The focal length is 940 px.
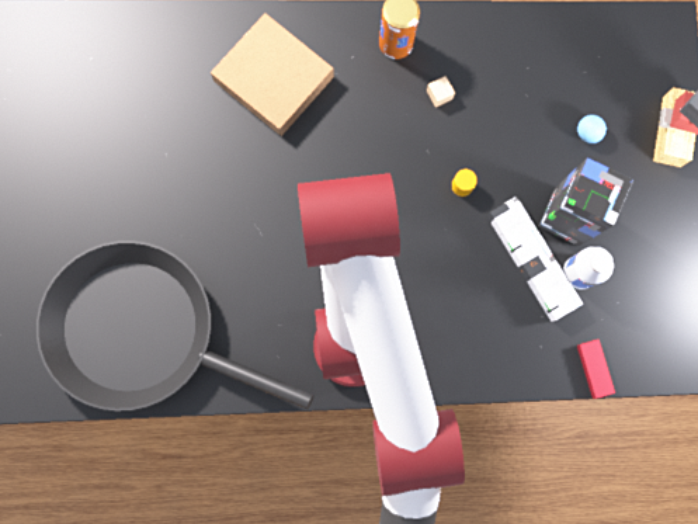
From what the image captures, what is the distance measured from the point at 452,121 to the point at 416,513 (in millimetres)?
621

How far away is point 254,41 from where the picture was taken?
142.5 cm

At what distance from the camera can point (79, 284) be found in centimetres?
140.2

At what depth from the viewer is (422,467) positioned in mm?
1088

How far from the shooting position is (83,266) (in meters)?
1.387

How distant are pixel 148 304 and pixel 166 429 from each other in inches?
25.24

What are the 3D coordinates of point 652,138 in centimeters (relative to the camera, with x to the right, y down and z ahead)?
(48.3, -19.7, 145.6)

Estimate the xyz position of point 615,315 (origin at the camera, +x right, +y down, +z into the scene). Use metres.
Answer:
(0.410, 0.083, 1.416)

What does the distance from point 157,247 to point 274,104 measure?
0.891ft

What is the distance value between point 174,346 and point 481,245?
18.88 inches

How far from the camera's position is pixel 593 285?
1.422 m

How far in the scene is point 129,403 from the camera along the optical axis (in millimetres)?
1354

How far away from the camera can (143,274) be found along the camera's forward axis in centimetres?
141.1

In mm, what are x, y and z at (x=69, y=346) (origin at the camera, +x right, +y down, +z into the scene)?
(-401, 121, 1395)

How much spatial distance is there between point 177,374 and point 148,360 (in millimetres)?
50

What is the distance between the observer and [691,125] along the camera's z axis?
4.470 feet

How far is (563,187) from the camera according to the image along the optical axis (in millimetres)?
1352
